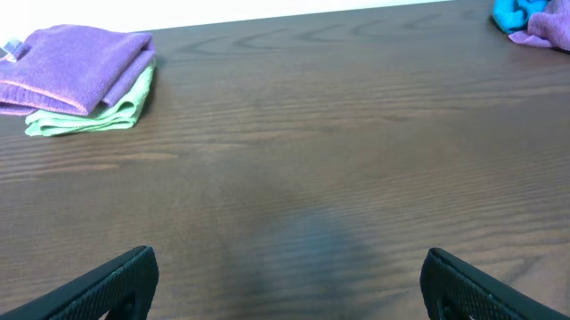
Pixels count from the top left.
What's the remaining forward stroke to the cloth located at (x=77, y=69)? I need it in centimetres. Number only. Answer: 26.6
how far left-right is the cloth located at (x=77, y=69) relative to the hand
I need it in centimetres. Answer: left 23.8
